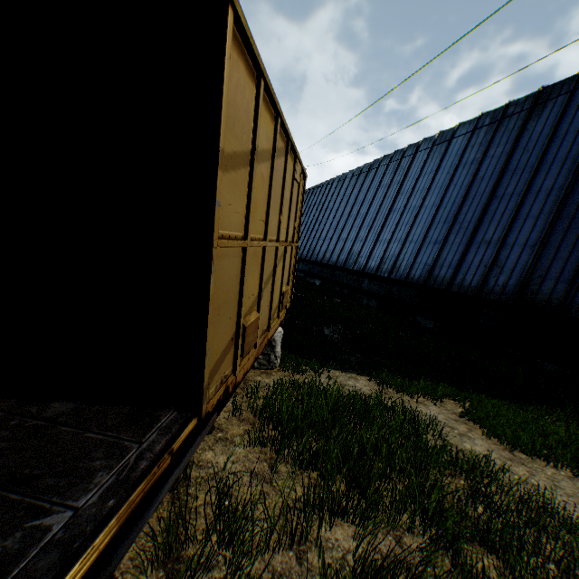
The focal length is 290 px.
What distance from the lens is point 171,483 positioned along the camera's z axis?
187cm

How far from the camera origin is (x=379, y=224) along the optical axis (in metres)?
20.3

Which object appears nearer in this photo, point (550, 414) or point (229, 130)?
point (229, 130)

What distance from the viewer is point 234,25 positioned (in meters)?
2.13

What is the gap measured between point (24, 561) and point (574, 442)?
7.34 meters

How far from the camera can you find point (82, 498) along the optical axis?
153 centimetres

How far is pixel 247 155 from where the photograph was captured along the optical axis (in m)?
2.79

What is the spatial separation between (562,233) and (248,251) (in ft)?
39.2

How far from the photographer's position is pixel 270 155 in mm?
3652

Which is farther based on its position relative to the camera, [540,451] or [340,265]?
[340,265]

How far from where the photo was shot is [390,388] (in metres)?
6.21

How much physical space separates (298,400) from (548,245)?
10886 mm

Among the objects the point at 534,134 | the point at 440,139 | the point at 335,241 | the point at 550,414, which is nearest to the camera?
the point at 550,414

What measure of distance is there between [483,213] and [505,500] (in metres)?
12.9

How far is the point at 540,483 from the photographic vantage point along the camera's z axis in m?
4.00

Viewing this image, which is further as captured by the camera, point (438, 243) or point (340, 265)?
point (340, 265)

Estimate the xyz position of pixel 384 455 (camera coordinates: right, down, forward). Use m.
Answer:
(1.10, 1.93, 3.37)

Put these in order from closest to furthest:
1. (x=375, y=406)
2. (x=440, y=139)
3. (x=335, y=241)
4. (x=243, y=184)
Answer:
1. (x=243, y=184)
2. (x=375, y=406)
3. (x=440, y=139)
4. (x=335, y=241)

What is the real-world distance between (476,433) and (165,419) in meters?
5.27

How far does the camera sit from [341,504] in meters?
2.99

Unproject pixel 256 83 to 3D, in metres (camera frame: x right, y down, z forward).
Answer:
(-0.32, -1.97, 2.77)

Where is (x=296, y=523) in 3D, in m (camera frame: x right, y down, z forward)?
(0.06, 1.96, 2.42)

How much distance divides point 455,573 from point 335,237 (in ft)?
81.4
